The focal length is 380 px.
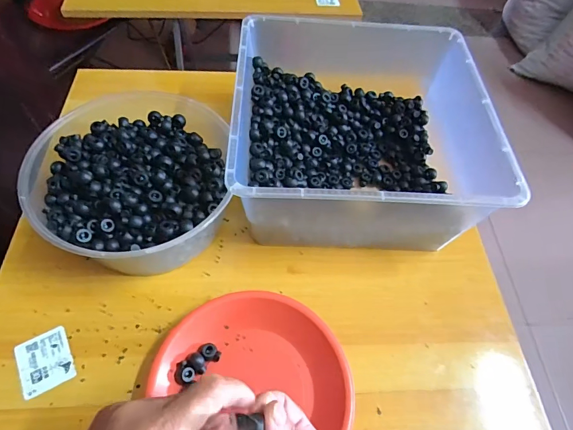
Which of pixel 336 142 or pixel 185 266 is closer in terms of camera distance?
pixel 185 266

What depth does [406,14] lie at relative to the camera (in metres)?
1.564

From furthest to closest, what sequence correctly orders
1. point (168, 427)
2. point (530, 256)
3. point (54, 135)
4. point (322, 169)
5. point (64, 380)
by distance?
point (530, 256), point (322, 169), point (54, 135), point (64, 380), point (168, 427)

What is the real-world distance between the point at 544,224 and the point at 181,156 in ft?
3.925

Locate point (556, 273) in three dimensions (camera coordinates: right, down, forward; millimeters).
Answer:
(814, 177, 1159)

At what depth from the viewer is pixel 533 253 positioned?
123.2 centimetres

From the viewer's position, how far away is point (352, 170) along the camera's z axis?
0.544m

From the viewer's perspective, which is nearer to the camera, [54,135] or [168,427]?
[168,427]

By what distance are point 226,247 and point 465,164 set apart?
315mm

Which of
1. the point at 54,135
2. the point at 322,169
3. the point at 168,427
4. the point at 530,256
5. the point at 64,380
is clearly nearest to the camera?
the point at 168,427

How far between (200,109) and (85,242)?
21.0cm

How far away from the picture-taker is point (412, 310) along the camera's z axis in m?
0.451

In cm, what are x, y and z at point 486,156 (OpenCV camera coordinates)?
(22.8, -6.7, 43.8)

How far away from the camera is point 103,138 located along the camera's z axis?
457 millimetres

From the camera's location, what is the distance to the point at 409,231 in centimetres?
45.8

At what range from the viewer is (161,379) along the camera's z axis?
14.81 inches

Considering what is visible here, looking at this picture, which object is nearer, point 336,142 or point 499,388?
point 499,388

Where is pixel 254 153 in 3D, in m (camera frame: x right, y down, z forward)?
(-0.040, -0.077, 0.480)

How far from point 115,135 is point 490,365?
0.507m

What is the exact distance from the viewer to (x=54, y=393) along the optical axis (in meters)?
0.383

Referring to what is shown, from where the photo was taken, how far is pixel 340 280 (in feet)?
1.510

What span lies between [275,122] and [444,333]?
1.097ft

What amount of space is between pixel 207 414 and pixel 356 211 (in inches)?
11.09
